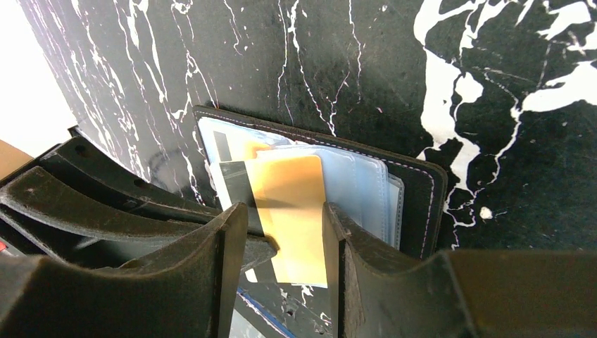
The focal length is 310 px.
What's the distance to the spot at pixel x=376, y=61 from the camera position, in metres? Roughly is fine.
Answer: 0.11 metres
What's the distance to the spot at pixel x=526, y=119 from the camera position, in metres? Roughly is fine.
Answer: 0.08 metres
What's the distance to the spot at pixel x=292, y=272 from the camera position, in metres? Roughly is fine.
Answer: 0.18 metres
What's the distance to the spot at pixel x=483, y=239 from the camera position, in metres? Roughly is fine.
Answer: 0.11 metres
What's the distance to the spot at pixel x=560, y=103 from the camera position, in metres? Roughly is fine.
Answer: 0.08 metres
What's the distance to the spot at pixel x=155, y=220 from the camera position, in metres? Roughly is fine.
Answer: 0.15 metres
